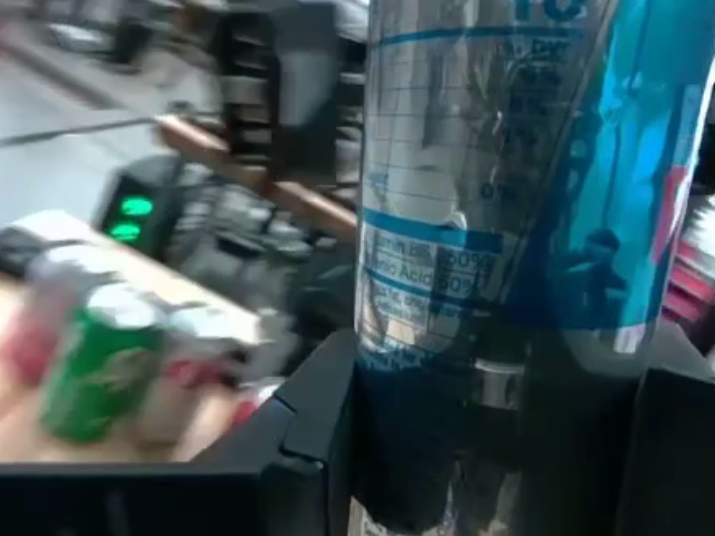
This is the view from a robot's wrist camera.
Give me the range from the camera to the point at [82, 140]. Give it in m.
3.398m from the camera.
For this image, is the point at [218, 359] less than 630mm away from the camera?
yes
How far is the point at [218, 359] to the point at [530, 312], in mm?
That's roughly 425mm.
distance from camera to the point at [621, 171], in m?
Around 0.067m.
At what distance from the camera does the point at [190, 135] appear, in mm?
It's roughly 1556mm from the lens.
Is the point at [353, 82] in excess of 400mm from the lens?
no
